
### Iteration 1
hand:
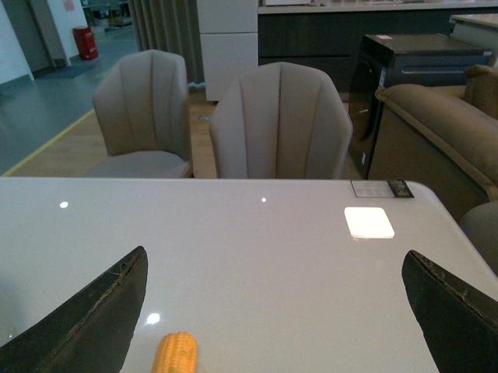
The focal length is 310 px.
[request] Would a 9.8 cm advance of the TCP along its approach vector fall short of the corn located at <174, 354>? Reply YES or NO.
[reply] YES
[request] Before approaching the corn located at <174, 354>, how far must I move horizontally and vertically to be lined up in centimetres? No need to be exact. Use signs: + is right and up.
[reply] -9, -27

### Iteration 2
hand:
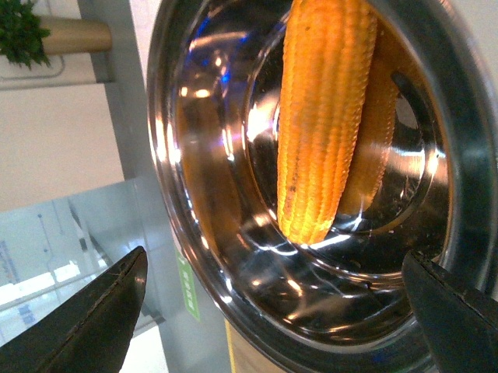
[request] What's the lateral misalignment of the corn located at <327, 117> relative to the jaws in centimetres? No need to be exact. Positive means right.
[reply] 3
